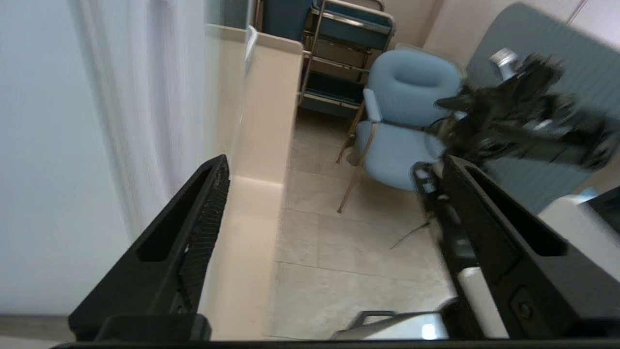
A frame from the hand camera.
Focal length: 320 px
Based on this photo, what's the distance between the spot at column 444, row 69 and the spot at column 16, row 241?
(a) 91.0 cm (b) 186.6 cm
(b)

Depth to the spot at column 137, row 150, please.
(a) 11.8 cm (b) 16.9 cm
(b)

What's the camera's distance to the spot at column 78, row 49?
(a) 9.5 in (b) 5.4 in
(b)

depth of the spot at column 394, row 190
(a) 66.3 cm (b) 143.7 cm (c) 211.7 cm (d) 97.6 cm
(c)

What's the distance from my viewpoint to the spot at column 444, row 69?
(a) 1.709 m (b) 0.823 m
(a)

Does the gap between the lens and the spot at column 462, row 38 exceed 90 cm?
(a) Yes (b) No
(a)

